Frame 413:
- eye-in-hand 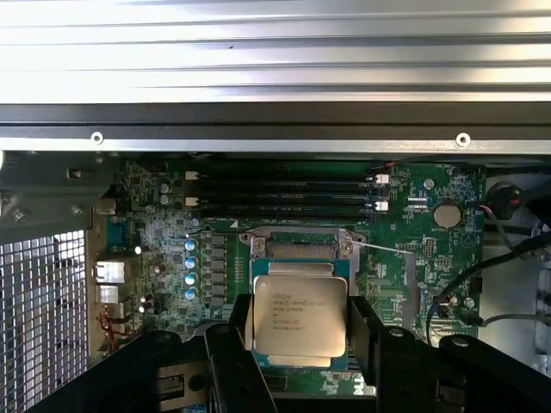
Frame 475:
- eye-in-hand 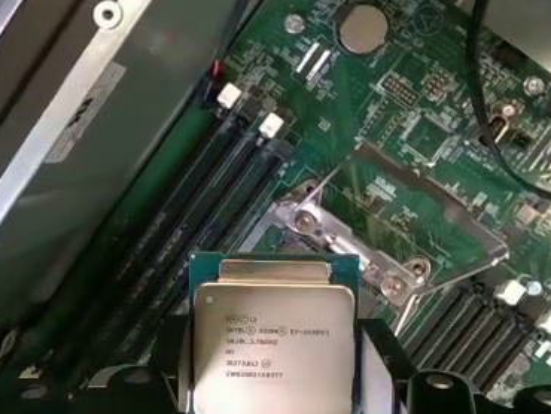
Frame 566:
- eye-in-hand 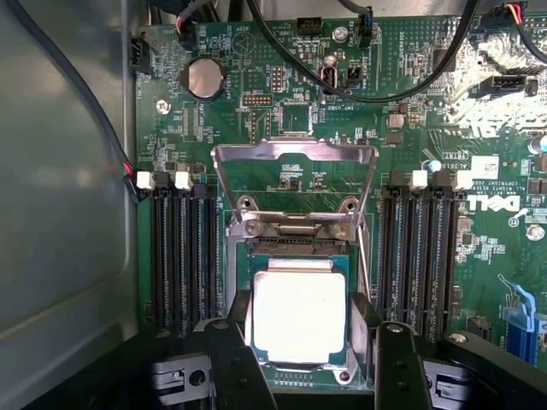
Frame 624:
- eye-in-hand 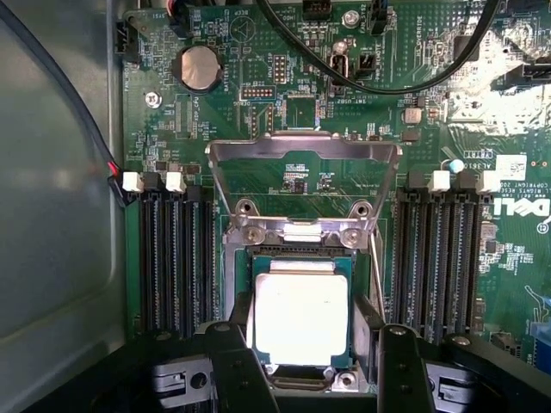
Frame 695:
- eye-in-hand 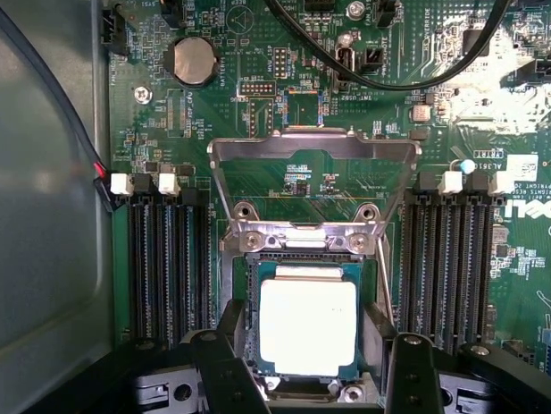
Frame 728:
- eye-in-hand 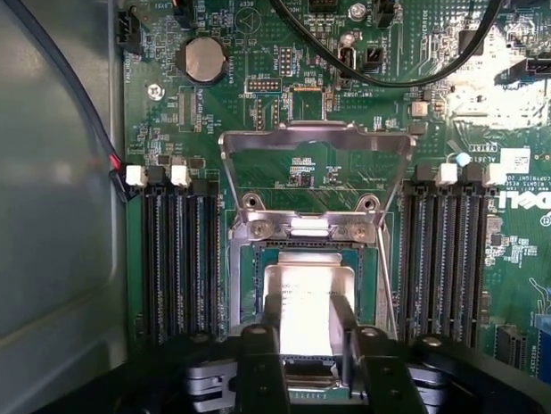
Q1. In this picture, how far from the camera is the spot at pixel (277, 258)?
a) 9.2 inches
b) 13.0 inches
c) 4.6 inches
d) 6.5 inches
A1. d

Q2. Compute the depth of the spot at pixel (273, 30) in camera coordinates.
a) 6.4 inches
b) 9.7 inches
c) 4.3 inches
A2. a

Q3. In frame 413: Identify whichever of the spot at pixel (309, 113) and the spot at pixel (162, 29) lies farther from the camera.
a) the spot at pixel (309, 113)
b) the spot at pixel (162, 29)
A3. b

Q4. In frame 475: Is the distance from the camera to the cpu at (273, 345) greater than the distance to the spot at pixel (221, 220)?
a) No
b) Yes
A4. a

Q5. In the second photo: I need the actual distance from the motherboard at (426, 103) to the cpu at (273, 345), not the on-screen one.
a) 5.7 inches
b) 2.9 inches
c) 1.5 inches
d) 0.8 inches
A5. a

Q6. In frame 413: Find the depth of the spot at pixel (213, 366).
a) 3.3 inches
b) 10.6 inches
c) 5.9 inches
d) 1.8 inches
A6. a

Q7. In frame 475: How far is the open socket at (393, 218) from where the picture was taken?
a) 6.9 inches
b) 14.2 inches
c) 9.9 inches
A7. c

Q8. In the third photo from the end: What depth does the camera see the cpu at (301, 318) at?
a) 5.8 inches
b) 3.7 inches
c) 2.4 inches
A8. a

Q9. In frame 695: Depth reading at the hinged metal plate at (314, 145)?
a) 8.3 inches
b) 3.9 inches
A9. b

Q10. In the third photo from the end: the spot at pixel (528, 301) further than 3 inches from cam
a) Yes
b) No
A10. a

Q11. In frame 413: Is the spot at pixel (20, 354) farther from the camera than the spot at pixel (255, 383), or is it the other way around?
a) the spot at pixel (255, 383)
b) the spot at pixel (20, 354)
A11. b

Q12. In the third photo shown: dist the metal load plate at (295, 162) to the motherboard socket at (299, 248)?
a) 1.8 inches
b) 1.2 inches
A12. a

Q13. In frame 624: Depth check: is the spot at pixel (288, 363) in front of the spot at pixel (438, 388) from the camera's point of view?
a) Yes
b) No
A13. b

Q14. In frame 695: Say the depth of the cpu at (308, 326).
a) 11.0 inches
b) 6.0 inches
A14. b

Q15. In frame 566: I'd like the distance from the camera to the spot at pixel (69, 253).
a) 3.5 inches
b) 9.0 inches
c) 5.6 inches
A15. c

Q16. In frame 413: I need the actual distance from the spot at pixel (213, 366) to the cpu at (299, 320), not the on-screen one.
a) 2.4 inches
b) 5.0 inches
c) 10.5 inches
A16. a

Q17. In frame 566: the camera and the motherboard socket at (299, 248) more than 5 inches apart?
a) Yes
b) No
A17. a

